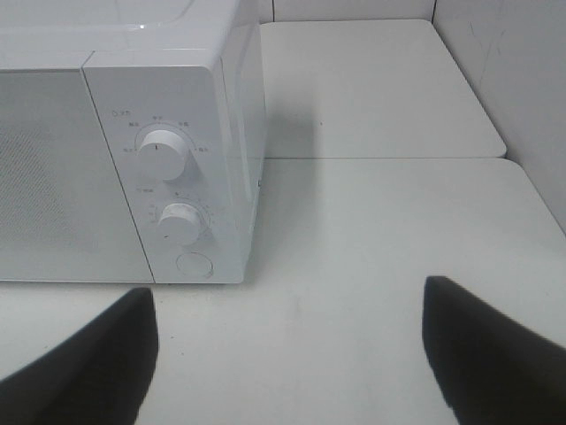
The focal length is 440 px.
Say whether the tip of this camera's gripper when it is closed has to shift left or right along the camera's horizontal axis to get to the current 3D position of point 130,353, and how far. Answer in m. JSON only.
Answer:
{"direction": "left", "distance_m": 0.035}

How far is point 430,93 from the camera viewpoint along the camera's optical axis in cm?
73.1

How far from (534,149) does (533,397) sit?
0.555m

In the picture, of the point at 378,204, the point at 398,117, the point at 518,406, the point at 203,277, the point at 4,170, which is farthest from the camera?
the point at 398,117

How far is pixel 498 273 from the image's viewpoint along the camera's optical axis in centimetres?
45.4

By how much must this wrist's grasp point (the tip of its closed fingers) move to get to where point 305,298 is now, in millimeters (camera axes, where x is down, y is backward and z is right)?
(69, -313, 21)

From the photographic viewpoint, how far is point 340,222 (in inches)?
20.21

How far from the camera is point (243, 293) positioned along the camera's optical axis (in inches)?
17.45

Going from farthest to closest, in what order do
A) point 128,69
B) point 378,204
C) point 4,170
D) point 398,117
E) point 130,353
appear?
1. point 398,117
2. point 378,204
3. point 4,170
4. point 128,69
5. point 130,353

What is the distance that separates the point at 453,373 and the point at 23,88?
335 mm

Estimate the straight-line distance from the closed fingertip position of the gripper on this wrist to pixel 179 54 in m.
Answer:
0.247

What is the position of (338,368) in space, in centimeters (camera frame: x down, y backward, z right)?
(14.6, -37.6, 4.6)

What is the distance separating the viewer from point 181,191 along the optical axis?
1.224 feet

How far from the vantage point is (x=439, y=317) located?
0.361ft

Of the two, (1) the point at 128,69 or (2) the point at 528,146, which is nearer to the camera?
(1) the point at 128,69

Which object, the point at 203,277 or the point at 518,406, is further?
the point at 203,277

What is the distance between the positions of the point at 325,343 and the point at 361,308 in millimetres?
52

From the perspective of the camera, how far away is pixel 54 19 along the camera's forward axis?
37.9cm

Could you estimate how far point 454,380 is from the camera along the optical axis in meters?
0.104

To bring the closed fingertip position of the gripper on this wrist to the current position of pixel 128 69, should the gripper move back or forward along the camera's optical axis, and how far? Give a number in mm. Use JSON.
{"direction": "forward", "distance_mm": 186}

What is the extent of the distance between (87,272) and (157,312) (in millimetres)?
86

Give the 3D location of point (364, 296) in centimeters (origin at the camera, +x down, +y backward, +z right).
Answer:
(9.8, -43.4, 8.0)

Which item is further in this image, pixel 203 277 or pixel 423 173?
pixel 423 173

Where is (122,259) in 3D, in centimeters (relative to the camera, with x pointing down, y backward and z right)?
(6.2, -43.3, -15.7)

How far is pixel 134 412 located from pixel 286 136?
570mm

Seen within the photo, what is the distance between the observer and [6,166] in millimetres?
366

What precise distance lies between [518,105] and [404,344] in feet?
1.236
